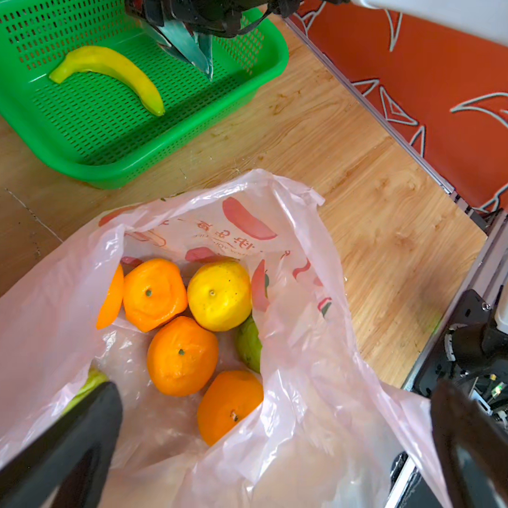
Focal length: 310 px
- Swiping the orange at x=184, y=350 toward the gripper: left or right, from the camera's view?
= right
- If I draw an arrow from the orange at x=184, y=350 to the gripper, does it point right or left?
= right
